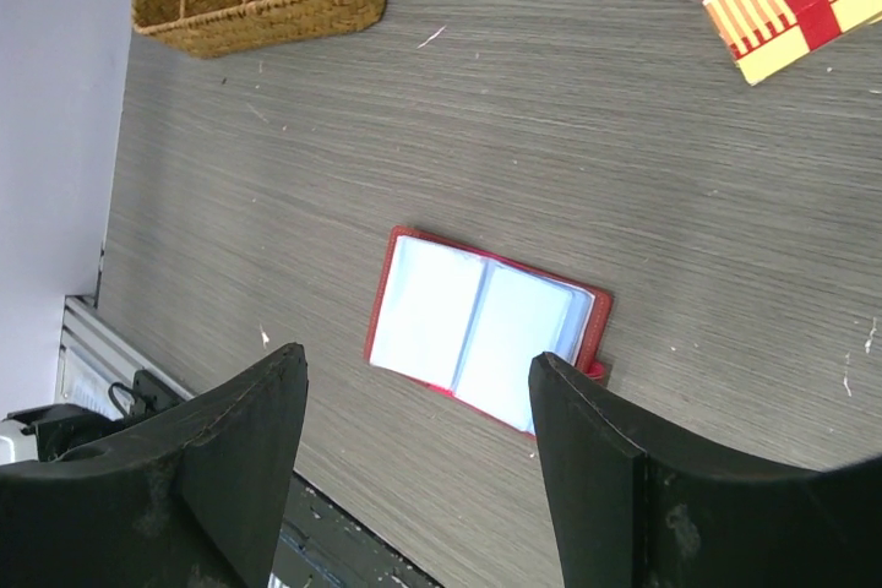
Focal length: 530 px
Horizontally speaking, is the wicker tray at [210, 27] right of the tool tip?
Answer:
Nope
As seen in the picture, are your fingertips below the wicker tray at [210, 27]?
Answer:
Yep.
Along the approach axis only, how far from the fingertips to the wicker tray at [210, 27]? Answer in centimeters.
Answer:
Depth-wise, along the approach, the wicker tray at [210, 27] lies in front of the fingers by 35.7 cm.
